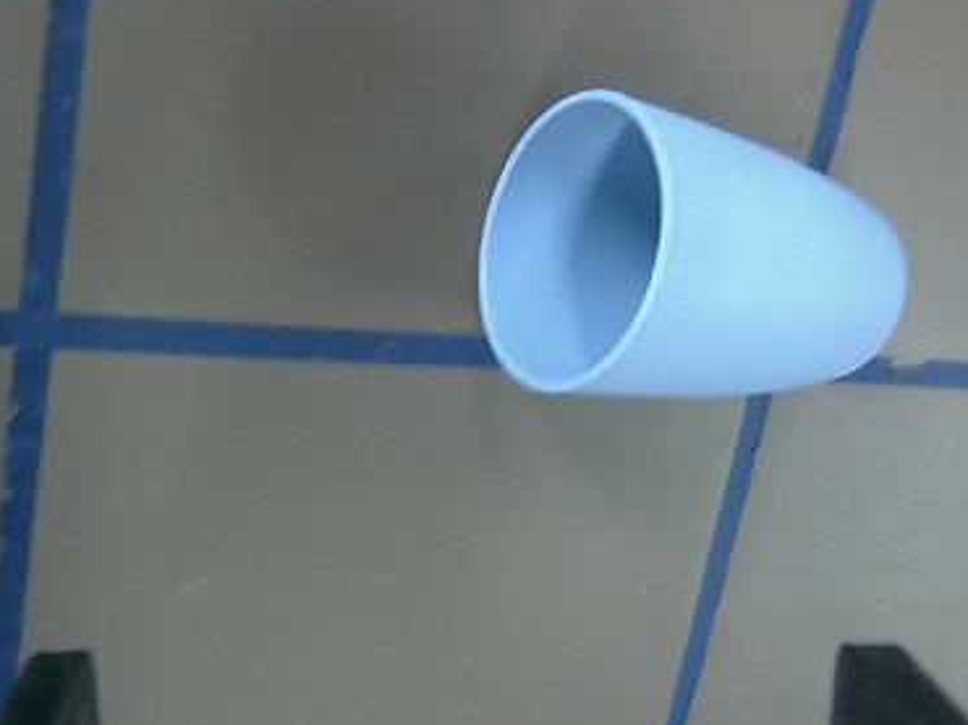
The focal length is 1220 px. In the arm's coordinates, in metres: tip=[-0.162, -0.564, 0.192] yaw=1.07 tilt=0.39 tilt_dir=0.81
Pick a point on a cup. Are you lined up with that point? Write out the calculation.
Cup: at (697, 247)
Where the gripper would land: (171, 329)
Error right in the image ≈ 0.112 m
Error up in the image ≈ 0.027 m
Image right, in the arm's axes = (cos(yaw), sin(yaw)) = (cos(1.07), sin(1.07)) = (0.480, 0.877)
Image up, in the arm's axes = (-sin(yaw), cos(yaw)) = (-0.877, 0.480)
Move = error right × image right + error up × image up = 0.112 × (0.480, 0.877) + 0.027 × (-0.877, 0.480) = (0.030, 0.111) m
New position = tip + move = (-0.162, -0.564) + (0.030, 0.111) = (-0.132, -0.453) m
Distance to move = √(0.030² + 0.111²) = 0.115 m
Lined up (within 0.02 m)? 0.115 ≥ 0.02, so no
